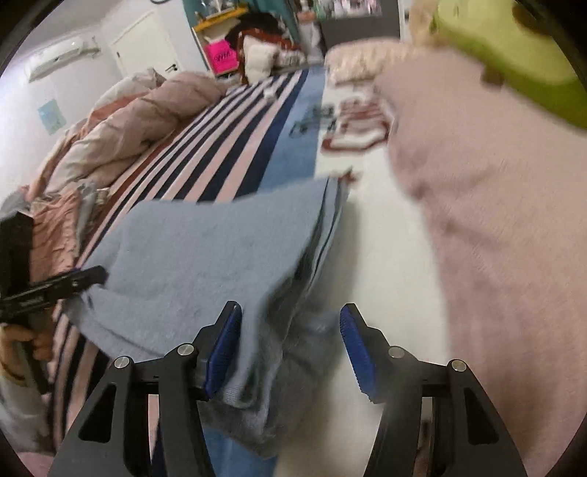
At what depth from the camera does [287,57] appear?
1.211 m

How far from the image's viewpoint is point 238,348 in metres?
0.097

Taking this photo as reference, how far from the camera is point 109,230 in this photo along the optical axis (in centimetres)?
34.3

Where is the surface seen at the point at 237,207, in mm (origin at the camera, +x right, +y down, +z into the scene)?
(-43, -37, 188)

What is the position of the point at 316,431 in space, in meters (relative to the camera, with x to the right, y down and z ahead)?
(0.016, 0.101, 0.096)

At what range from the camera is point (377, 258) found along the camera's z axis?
15.7 centimetres

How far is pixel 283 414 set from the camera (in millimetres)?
92

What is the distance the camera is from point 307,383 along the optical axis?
0.351ft

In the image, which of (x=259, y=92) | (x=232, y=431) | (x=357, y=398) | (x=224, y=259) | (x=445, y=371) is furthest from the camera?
(x=259, y=92)

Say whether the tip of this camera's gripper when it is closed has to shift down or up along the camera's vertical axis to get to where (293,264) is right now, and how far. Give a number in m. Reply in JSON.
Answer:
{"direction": "up", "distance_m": 0.029}

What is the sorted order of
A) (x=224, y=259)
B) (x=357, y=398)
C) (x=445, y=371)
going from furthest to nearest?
(x=224, y=259) → (x=357, y=398) → (x=445, y=371)

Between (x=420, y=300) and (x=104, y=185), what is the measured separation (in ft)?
2.643

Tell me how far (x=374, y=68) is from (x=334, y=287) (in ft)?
1.954

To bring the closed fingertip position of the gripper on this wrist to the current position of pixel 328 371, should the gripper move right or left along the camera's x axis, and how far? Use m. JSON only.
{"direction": "right", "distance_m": 0.022}

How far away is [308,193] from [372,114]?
0.857ft

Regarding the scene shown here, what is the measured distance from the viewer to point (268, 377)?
0.093m

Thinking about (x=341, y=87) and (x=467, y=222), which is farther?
(x=341, y=87)

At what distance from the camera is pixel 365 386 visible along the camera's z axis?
0.069 m

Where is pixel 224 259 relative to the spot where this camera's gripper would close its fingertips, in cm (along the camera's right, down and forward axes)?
(-4.6, -3.0, 2.7)

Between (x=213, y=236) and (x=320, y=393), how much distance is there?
5.44 inches

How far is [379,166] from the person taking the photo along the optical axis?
22.0 centimetres

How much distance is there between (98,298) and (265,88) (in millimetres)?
842

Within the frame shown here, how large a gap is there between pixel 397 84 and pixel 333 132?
141 millimetres

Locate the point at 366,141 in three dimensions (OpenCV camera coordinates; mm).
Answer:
(103, -144, 262)

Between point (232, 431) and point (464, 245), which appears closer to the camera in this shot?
point (232, 431)

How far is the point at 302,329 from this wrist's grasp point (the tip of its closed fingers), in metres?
0.013

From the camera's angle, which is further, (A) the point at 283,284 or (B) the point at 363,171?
(B) the point at 363,171
